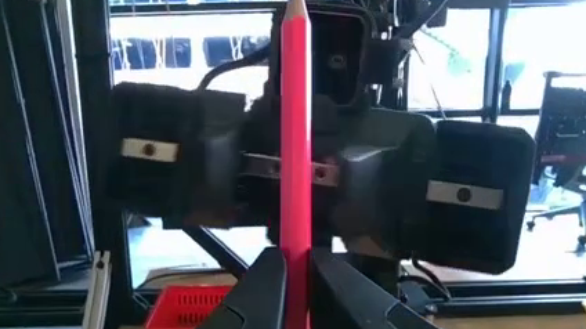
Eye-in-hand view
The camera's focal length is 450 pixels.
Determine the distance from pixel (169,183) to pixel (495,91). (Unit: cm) I'd say 384.0 centimetres.
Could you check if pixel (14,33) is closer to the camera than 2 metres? Nope
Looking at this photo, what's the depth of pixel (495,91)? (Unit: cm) I'd say 362.0 centimetres.
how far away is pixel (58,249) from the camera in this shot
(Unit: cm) Approximately 272.0 centimetres.
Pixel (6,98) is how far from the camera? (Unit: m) Approximately 2.572 metres.
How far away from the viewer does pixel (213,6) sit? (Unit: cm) I'd say 306.2 centimetres.
